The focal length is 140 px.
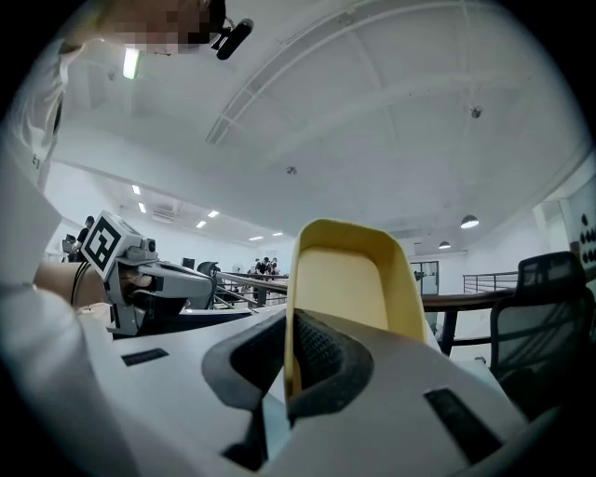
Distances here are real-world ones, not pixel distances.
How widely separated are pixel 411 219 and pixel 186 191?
21.691 ft

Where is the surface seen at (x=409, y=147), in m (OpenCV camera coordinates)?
(2.275, -1.847, 2.082)

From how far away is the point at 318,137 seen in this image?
230.7cm

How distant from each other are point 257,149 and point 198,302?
281.7 cm

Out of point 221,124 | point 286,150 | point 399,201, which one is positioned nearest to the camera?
point 221,124

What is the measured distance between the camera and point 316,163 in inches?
115.46

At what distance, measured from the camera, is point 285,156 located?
273.7 cm

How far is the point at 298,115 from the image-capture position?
188.8cm

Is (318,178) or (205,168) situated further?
(318,178)

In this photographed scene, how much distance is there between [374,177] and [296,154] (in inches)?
78.75

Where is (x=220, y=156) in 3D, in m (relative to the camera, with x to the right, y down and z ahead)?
(-1.444, -1.562, 2.258)

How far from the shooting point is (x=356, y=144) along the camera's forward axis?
235.7 cm

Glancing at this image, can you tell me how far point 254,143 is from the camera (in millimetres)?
2375

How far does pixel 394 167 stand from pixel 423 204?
2.012 metres

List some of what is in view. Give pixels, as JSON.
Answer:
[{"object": "container", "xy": [350, 275]}]

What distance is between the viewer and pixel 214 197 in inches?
93.19

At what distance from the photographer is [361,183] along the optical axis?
3.336m

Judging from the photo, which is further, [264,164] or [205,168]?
[264,164]
